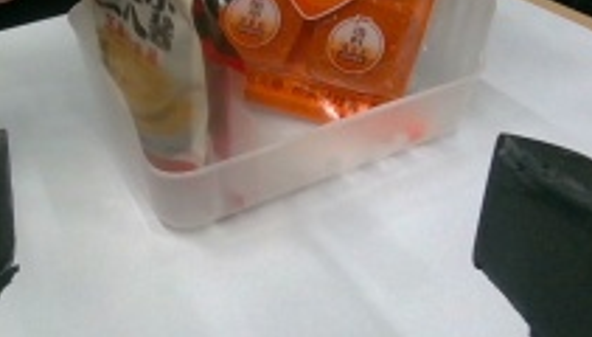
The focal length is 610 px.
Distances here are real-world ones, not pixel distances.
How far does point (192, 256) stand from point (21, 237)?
103 mm

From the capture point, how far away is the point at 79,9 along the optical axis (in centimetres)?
36.4

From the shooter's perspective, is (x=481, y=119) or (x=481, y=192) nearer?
(x=481, y=192)

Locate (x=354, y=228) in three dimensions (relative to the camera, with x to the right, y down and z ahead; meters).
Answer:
(0.031, 0.034, 0.357)

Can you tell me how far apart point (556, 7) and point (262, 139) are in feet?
1.101

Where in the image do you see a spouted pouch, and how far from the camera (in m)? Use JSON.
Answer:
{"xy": [152, 43], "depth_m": 0.276}

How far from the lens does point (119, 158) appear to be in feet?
1.287

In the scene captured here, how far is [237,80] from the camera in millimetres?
311

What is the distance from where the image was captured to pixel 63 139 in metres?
0.407

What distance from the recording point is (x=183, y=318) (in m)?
0.304

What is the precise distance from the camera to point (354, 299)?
1.050 ft

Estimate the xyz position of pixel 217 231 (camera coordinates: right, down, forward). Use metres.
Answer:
(-0.046, 0.036, 0.348)

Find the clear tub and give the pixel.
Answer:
[321,147]

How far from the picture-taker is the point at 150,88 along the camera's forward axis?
28.9 cm

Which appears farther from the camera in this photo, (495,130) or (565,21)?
(565,21)

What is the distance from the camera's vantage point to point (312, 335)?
0.302 meters

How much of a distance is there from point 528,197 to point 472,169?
1.056ft

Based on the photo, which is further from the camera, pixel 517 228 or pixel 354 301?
pixel 354 301

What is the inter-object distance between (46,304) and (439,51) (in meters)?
0.292
